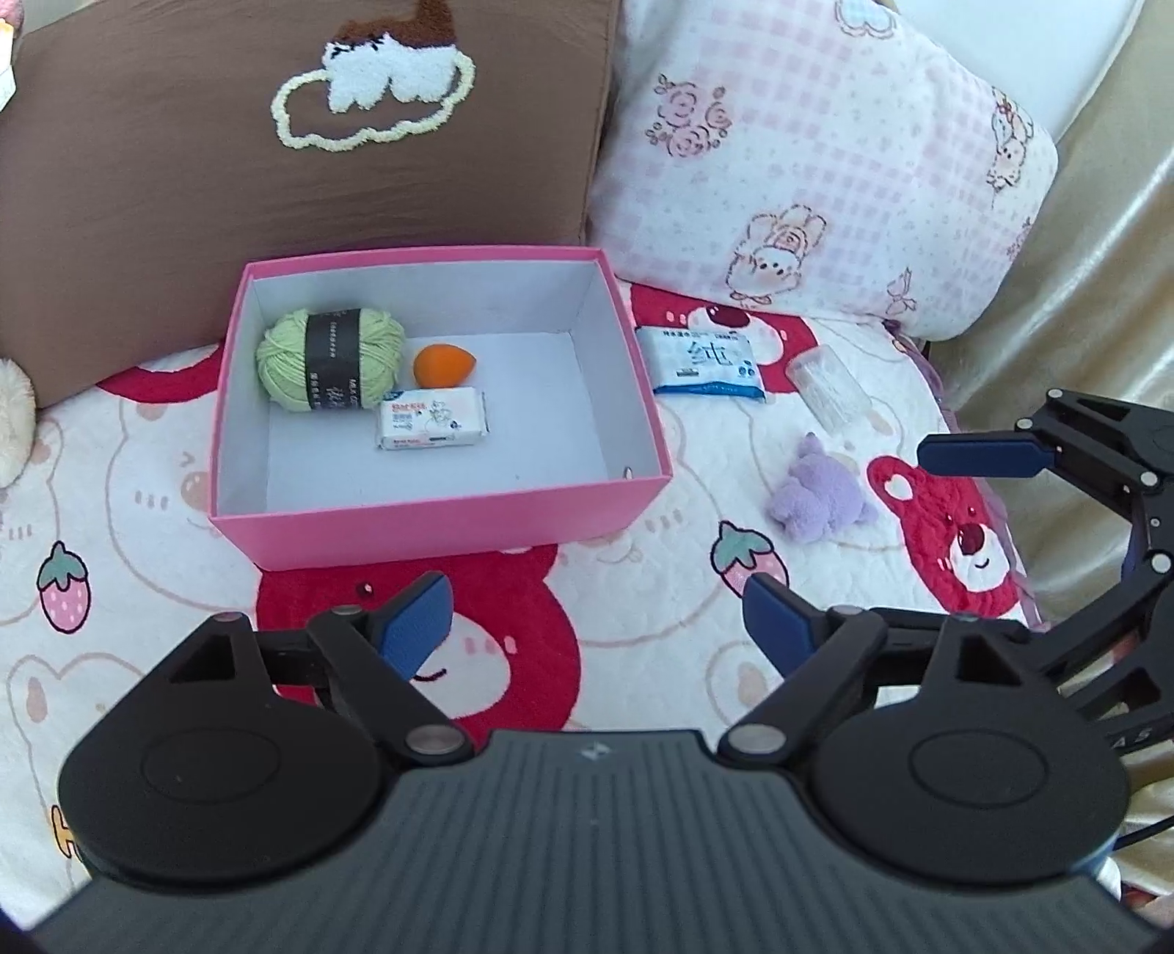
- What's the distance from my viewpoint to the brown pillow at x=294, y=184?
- The camera is 33.2 cm from the brown pillow at x=294, y=184.
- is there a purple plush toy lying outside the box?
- yes, there is
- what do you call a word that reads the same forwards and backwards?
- it's called a palindrome.
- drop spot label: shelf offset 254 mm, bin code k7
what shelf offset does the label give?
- 254 mm
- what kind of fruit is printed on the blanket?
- pink strawberries
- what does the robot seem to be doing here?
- sorting small items into a box
